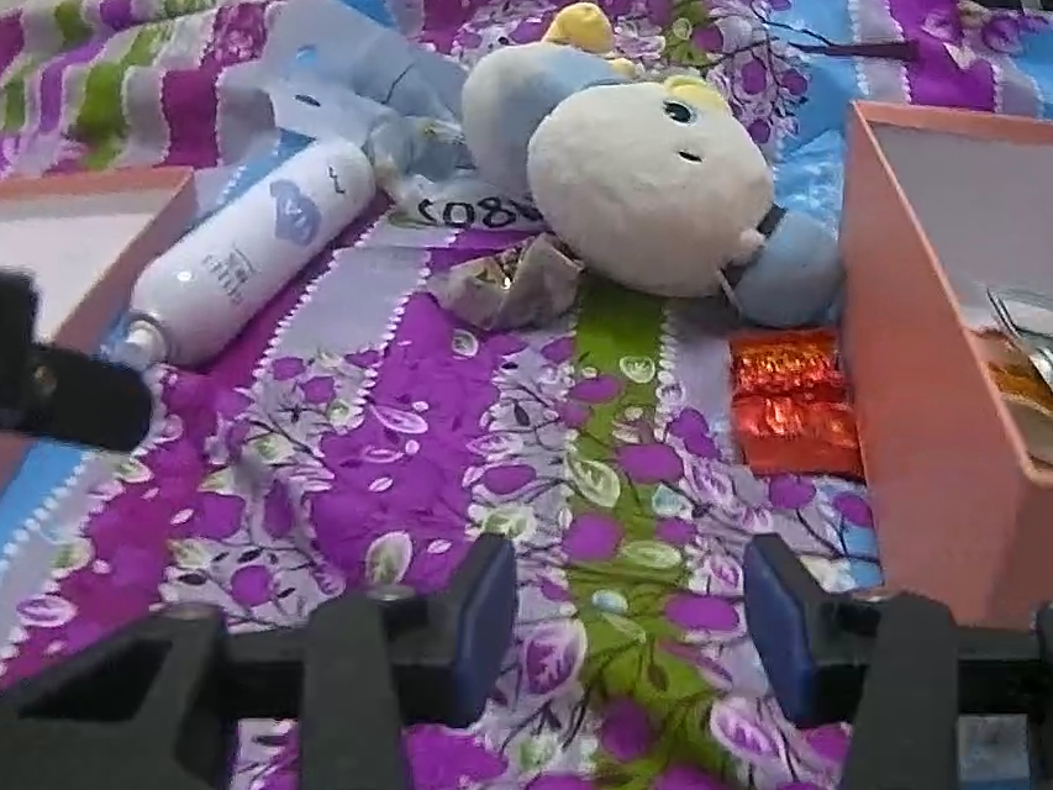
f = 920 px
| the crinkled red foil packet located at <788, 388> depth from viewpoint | 42.7 cm. |
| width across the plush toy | 11.4 cm. |
